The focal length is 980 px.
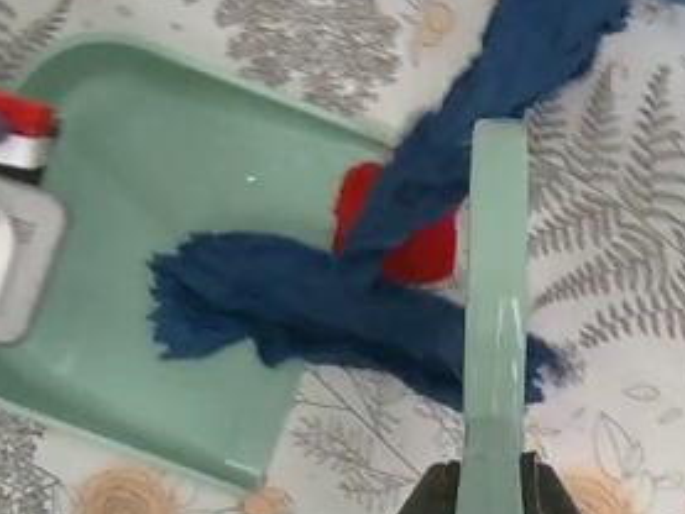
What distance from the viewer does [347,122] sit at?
14.49 inches

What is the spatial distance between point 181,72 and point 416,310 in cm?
12.3

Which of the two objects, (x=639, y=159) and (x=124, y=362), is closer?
(x=639, y=159)

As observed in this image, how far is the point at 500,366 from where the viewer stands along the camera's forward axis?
0.14 m

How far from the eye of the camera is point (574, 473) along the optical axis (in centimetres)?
34.6

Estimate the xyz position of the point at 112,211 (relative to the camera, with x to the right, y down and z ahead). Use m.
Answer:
(-0.085, -0.016, 0.389)

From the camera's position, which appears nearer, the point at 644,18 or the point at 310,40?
the point at 644,18

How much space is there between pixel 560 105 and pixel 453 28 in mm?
48

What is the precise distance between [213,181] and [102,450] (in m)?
0.11

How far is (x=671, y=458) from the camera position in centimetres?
34.0

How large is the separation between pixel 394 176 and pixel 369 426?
9.4 centimetres

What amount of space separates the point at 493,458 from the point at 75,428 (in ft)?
0.95

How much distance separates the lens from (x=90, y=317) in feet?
1.27

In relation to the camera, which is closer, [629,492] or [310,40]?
[629,492]

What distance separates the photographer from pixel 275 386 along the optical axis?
37.2 centimetres

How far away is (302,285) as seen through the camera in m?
0.36

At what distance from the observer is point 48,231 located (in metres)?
0.26

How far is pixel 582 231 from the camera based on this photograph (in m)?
0.35

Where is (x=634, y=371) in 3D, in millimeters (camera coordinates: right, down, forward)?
(107, 42, 344)

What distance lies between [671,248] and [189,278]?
0.18 m

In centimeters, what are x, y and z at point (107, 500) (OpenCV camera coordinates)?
(-8.9, 9.4, 38.4)
